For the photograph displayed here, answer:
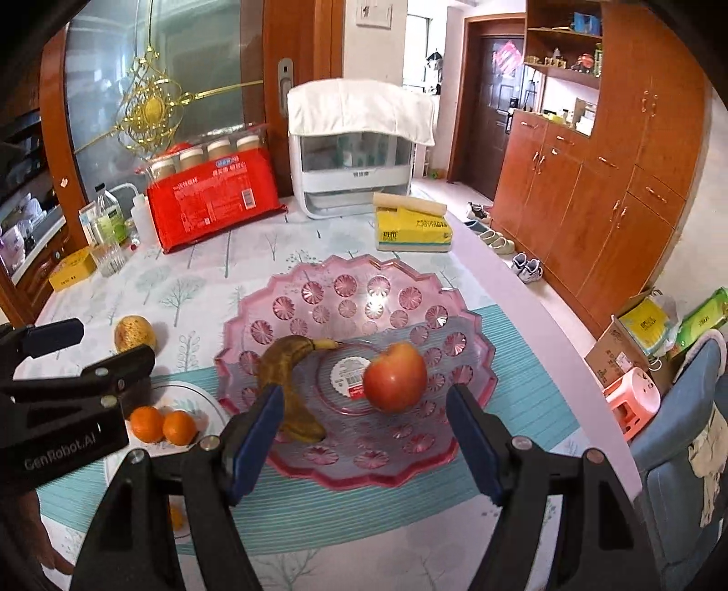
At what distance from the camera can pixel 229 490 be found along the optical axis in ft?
0.175

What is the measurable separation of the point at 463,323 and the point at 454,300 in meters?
0.032

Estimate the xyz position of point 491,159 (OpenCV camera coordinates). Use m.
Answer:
(1.346, -1.633, 2.405)

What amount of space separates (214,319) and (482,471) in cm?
39.5

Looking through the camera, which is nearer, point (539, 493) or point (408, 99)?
point (539, 493)

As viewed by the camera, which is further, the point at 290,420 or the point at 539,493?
the point at 290,420

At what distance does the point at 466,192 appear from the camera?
2.766 m

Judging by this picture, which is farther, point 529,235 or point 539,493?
point 529,235

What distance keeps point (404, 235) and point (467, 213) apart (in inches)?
82.93

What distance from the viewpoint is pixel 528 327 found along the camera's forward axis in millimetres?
375

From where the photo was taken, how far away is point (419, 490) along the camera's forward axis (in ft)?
0.732

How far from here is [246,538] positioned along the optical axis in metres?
0.177

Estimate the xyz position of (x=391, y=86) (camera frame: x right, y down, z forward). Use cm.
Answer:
(5.4, -46.0, 42.5)

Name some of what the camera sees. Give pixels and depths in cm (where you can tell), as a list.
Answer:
- pink scalloped dish (359,277): 35.9 cm
- brown banana (281,368): 24.9 cm
- red apple (395,378): 24.0 cm
- stool (633,401)
- yellow pear (133,333): 27.5 cm
- white plate (204,401): 27.7 cm

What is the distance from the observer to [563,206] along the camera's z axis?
1348 mm

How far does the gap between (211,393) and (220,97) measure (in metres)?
0.682

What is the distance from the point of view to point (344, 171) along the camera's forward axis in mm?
492

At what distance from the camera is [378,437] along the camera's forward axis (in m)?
0.241
